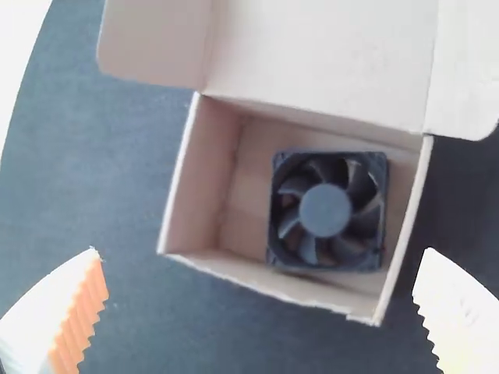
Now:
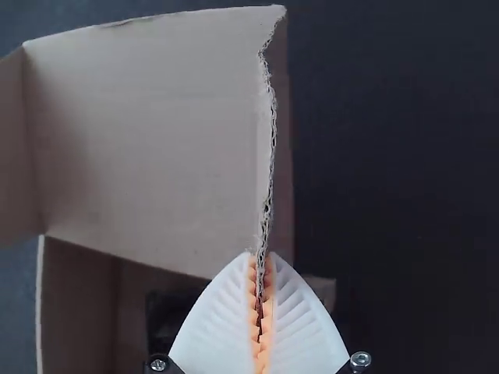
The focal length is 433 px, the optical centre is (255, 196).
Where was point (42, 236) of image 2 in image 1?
[197, 94]
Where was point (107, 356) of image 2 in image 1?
[218, 220]
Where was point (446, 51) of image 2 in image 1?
out of view
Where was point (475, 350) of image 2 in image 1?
out of view
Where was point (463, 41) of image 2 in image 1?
out of view
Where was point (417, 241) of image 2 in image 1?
hidden
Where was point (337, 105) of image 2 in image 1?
hidden
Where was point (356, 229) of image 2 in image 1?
hidden
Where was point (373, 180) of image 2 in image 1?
hidden
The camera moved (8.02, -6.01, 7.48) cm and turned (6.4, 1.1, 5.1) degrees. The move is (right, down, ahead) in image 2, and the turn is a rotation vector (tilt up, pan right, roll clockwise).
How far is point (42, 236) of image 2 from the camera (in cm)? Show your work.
Same point in image 1: (197, 94)
Lens distortion: too large to triangulate
Depth by eye ~ 23.9 cm
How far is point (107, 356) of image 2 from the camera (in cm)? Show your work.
Same point in image 1: (218, 220)
Lens distortion: too large to triangulate
Depth by eye ~ 29.9 cm
